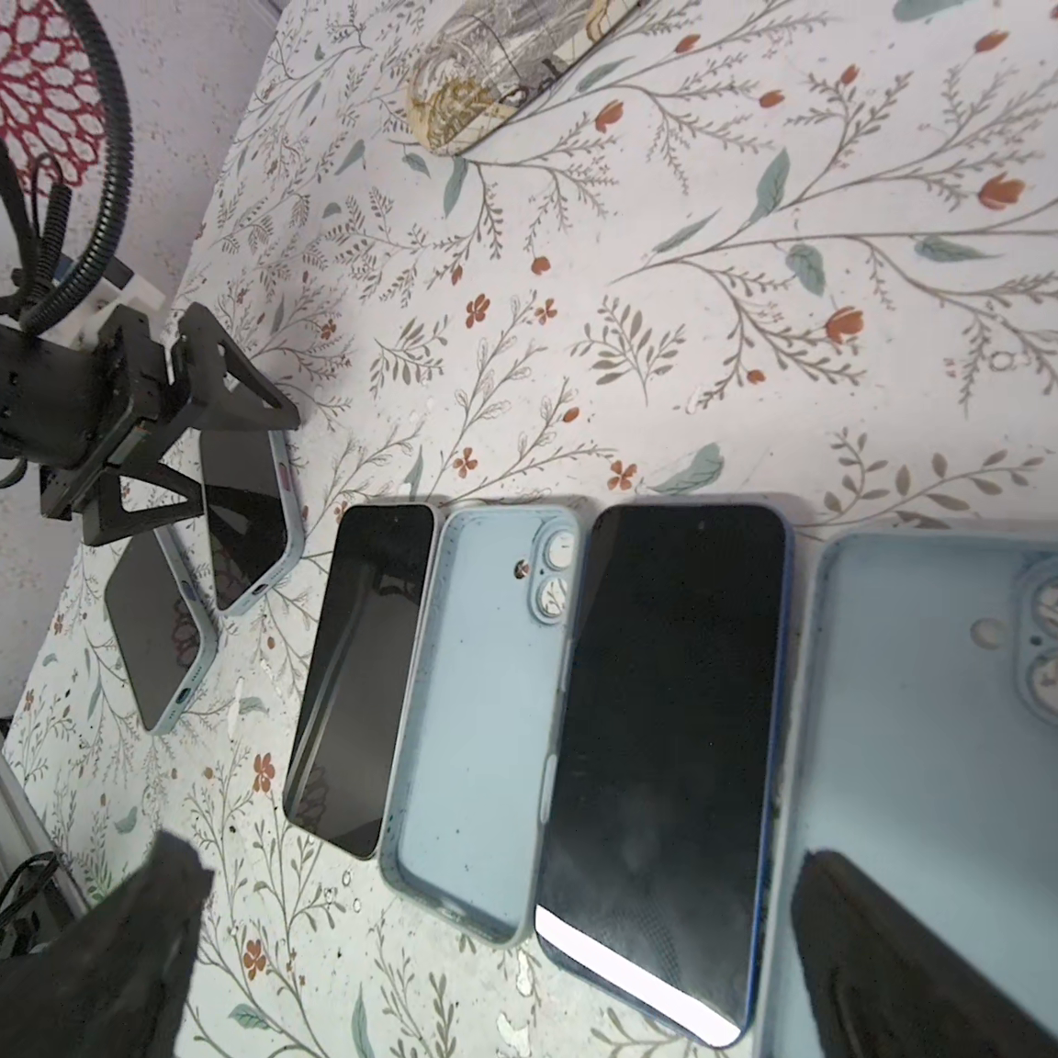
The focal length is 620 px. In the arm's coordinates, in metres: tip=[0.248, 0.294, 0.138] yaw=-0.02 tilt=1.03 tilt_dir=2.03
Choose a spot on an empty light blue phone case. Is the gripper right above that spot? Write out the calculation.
Empty light blue phone case: at (487, 714)
Where the gripper would land: (737, 848)
Offset right in the image ≈ -0.092 m
Offset up in the image ≈ 0.043 m
Image right, in the arm's axes = (cos(yaw), sin(yaw)) = (cos(-0.02), sin(-0.02)) = (1.000, -0.020)
Image up, in the arm's axes = (-sin(yaw), cos(yaw)) = (0.020, 1.000)
Move = offset right * image right + offset up * image up = -0.092 * (1.000, -0.020) + 0.043 * (0.020, 1.000) = (-0.091, 0.045) m
Target = tip + move = (0.248, 0.294) + (-0.091, 0.045) = (0.157, 0.339) m
Distance to move = sqrt((-0.091)^2 + 0.045^2) = 0.102 m
Lined up (within 0.02 m)? 0.102 >= 0.02, so no
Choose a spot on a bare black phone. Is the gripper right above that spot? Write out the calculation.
Bare black phone: at (363, 669)
Where the gripper would land: (737, 848)
Offset right in the image ≈ -0.158 m
Offset up in the image ≈ 0.067 m
Image right, in the arm's axes = (cos(yaw), sin(yaw)) = (cos(-0.02), sin(-0.02)) = (1.000, -0.020)
Image up, in the arm's axes = (-sin(yaw), cos(yaw)) = (0.020, 1.000)
Move = offset right * image right + offset up * image up = -0.158 * (1.000, -0.020) + 0.067 * (0.020, 1.000) = (-0.157, 0.070) m
Target = tip + move = (0.248, 0.294) + (-0.157, 0.070) = (0.091, 0.364) m
Distance to move = sqrt((-0.157)^2 + 0.070^2) = 0.172 m
Lined up (within 0.02 m)? 0.172 >= 0.02, so no
